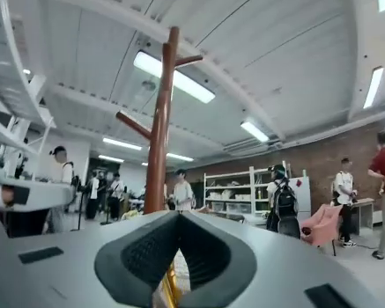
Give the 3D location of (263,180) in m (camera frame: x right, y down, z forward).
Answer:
(2.293, 0.877, 4.026)

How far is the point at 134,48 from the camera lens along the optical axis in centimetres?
137.3

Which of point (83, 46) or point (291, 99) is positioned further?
point (291, 99)

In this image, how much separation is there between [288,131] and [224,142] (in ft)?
6.90

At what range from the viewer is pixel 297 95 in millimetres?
2100

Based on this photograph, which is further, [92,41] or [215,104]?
[215,104]

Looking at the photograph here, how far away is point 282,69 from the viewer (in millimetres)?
1622

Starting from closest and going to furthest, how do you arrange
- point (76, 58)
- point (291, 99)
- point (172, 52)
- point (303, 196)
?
point (172, 52) < point (76, 58) < point (291, 99) < point (303, 196)

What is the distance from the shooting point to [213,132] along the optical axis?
12.910 feet

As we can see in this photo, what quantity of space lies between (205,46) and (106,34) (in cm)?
128.8

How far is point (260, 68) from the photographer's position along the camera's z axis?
5.453 feet

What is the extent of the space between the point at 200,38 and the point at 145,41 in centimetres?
69.5

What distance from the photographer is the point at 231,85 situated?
1.86 meters

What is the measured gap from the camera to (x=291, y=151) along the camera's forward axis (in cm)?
357.5

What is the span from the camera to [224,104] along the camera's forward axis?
8.470 feet

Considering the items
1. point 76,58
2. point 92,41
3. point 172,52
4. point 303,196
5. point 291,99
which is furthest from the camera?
point 303,196

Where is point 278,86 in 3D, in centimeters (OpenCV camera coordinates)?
(153.4, -115.4, 196.8)

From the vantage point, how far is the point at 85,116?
9.661 ft

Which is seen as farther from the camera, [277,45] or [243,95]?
[243,95]

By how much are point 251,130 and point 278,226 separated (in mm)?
1906

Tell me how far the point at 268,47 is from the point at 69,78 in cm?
333.1

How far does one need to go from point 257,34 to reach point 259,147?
3.54 m

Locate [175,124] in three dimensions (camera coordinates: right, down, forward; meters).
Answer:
(-0.448, -0.796, 3.510)
